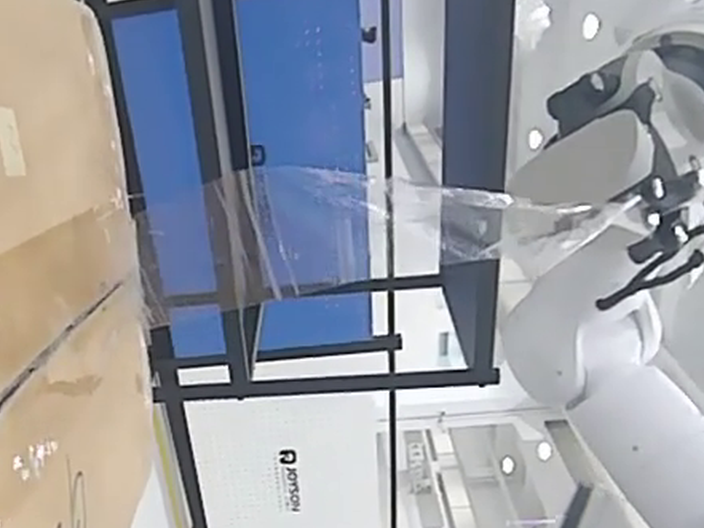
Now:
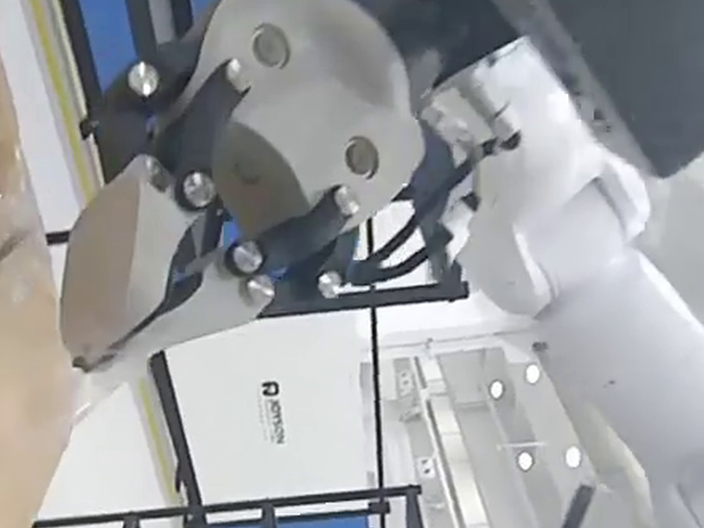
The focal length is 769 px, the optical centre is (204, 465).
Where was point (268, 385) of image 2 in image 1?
[286, 453]
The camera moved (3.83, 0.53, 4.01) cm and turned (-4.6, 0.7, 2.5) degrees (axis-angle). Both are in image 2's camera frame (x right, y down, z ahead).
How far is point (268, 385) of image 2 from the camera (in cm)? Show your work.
Match in image 1: (286, 453)
Lens distortion: small
Corrected for the turn = (286, 453) rotated by (4.6, -0.7, -2.5) degrees = (275, 388)
Shift in x = 275 - 268 = 7 px, too small to triangulate
Depth ≈ 346.6 cm
